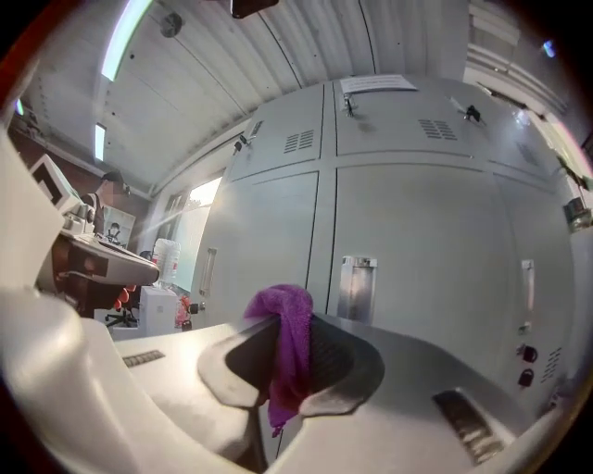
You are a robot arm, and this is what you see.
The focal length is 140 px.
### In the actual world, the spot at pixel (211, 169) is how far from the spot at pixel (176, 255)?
154.5 cm

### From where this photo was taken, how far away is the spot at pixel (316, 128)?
26.5 cm

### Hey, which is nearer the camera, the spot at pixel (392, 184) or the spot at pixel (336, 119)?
the spot at pixel (392, 184)

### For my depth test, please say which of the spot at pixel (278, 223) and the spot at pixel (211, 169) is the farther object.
the spot at pixel (211, 169)

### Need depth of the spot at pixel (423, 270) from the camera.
12.8 cm

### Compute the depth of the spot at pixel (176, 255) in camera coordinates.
107.5 cm

